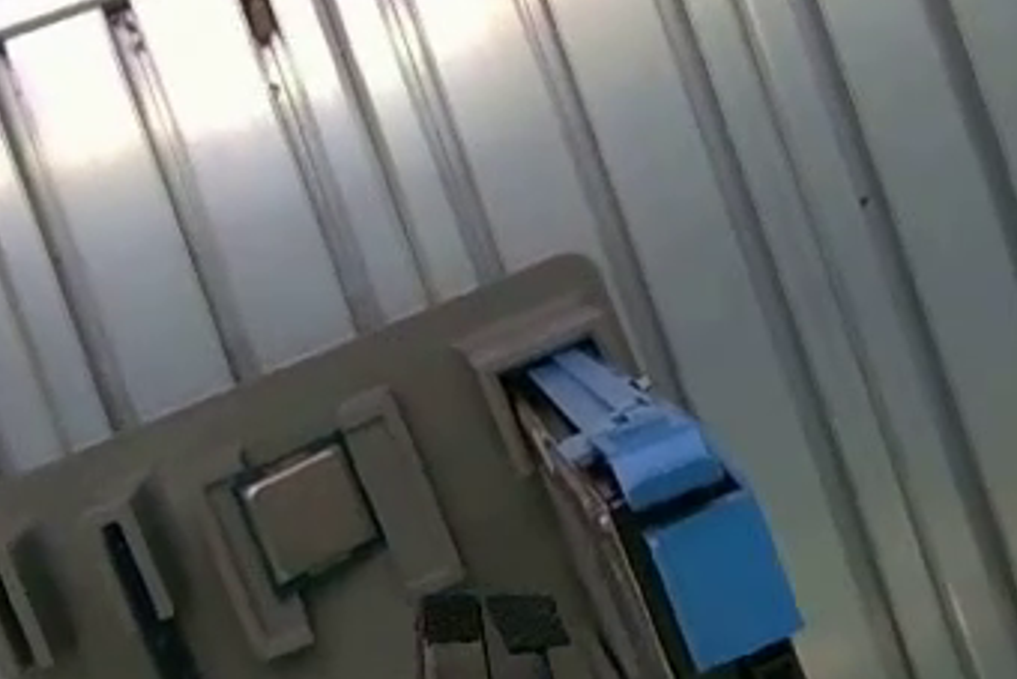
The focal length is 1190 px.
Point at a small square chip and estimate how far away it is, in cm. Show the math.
Location: (306, 512)
Endpoints: (257, 537), (362, 492)
Apparent span = sqrt((362 - 257)^2 + (537 - 492)^2) = 114 px
True span: about 3.2 cm
Depth = focal length * true span / apparent span = 1190 * 3.2 / 114 = 33.4 cm
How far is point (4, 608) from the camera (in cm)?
33.0
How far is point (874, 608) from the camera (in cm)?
37.0
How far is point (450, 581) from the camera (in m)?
0.340
